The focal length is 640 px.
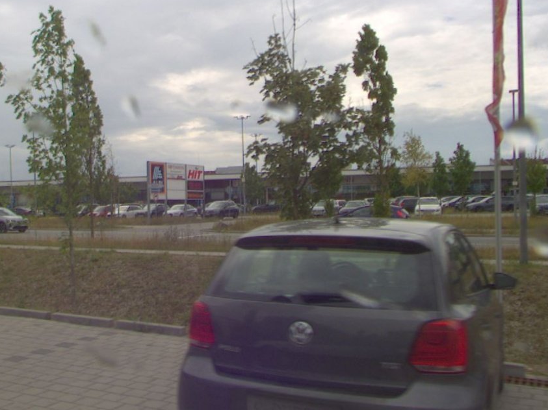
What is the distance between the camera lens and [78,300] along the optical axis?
15458mm

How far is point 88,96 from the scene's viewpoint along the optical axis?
24.0m

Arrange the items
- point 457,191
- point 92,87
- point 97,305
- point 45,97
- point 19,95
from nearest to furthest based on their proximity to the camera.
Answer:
point 19,95 → point 45,97 → point 97,305 → point 92,87 → point 457,191

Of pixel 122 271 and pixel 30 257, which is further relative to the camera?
pixel 30 257

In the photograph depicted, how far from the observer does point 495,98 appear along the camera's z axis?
10.3 meters

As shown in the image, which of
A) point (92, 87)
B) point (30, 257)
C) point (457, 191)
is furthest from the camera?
point (457, 191)

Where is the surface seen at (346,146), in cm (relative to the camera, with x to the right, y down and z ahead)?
(117, -95, 1100)

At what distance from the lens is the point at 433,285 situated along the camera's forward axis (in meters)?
3.17

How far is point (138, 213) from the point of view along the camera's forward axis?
5707cm

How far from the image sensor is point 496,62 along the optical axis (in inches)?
404

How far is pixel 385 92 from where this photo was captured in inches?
761

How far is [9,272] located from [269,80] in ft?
32.3

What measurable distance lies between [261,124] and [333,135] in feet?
6.07

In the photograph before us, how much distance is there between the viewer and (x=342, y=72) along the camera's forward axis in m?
12.1

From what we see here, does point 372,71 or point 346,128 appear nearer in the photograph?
point 346,128

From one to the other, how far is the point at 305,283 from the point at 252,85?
8.65 m

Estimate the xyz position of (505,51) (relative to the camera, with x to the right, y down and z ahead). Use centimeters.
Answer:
(334, -218, 1008)

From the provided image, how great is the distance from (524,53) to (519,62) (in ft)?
0.91

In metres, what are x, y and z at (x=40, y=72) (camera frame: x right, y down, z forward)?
(-5.20, -2.87, 13.64)

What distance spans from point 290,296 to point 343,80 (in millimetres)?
8772

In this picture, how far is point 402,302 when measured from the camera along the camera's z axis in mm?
3270

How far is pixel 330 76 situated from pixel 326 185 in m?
2.00

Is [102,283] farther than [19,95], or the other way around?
[102,283]
